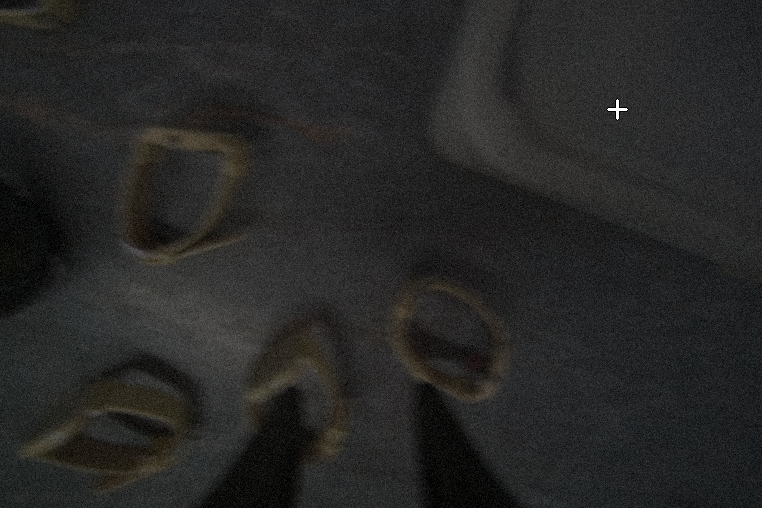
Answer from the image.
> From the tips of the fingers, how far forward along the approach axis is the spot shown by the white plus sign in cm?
2 centimeters
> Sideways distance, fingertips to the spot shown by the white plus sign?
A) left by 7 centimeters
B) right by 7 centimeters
B)
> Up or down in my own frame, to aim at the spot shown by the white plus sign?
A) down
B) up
B)
